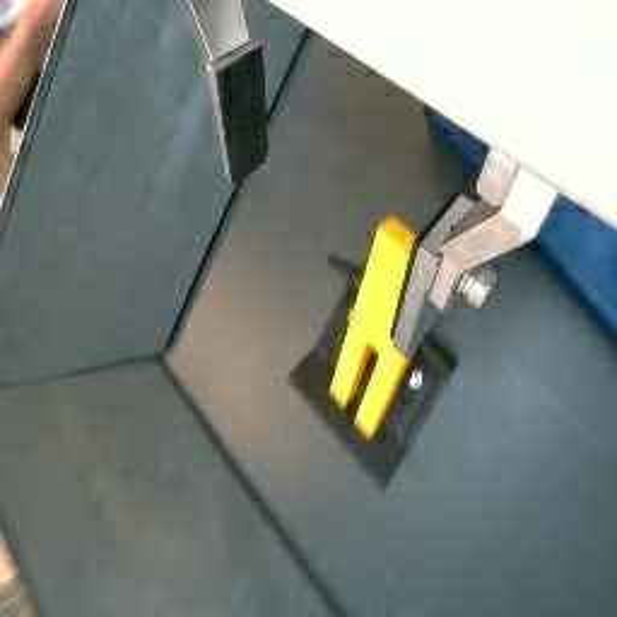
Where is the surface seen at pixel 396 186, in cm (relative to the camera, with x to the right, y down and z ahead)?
(9.4, -9.0, 37.2)

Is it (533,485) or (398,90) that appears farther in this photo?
(398,90)

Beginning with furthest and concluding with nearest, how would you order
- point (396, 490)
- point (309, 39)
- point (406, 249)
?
1. point (309, 39)
2. point (396, 490)
3. point (406, 249)

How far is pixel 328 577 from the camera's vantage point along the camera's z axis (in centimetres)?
38.9

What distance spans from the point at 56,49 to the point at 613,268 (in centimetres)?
50.9

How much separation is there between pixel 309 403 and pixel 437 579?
0.551 ft

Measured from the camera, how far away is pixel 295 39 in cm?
41.4

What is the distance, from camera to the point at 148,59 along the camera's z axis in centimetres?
39.5

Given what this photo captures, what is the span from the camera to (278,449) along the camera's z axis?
42.0cm

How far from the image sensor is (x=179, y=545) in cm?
39.5

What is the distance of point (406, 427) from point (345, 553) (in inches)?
4.71

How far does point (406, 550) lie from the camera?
0.357 metres

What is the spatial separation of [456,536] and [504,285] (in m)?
0.174

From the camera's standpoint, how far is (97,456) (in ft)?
1.417

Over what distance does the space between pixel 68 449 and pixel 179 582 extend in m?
0.179

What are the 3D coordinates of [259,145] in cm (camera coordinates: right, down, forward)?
(-1.8, -5.1, 15.6)

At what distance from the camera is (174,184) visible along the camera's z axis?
43.4 centimetres

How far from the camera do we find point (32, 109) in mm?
388

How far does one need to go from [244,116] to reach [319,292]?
265 mm

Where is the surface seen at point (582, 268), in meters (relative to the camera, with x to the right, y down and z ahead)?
(0.198, -0.021, 0.263)

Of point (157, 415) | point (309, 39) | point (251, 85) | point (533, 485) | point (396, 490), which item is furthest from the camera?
point (157, 415)

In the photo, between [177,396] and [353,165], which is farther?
[177,396]

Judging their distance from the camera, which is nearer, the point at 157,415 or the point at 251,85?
the point at 251,85
